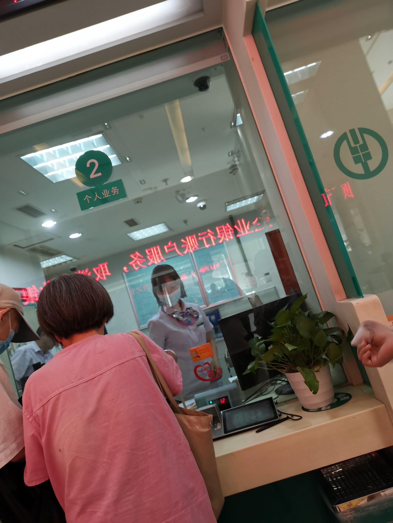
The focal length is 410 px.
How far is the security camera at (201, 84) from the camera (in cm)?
251.9
